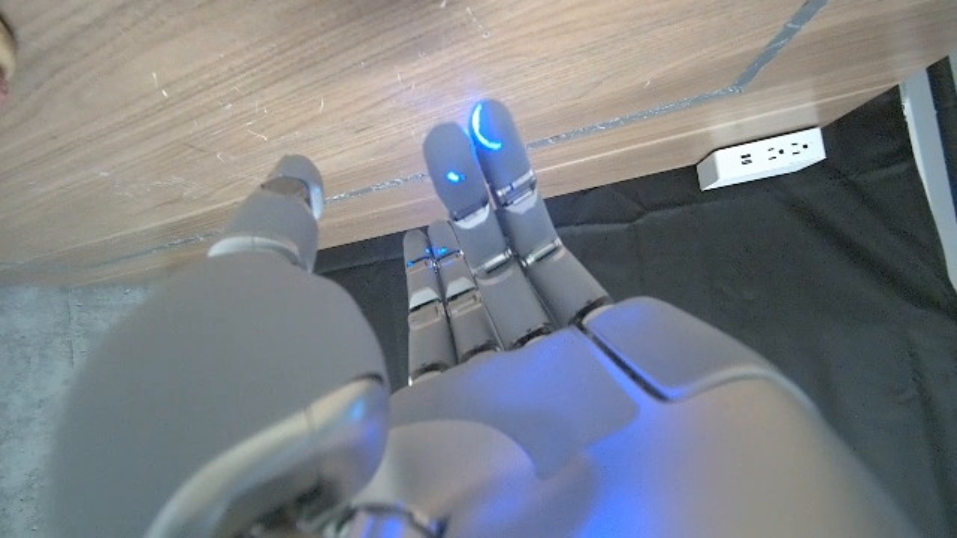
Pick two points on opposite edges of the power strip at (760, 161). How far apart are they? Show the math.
Actual span ≈ 5.2 cm
Edges: (756, 142), (764, 177)
Apparent span = √((764 - 756)² + (177 - 142)²) = 36 px
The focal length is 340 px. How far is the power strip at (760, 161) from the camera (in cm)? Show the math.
Distance = focal length · actual span / apparent span = 340 · 5.2 / 36 = 49.1 cm
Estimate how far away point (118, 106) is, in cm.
22.7
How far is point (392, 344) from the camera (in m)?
0.718
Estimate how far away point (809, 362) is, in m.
0.516
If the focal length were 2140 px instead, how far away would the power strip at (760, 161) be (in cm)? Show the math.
Distance = focal length · actual span / apparent span = 2140 · 5.2 / 36 = 309.1 cm
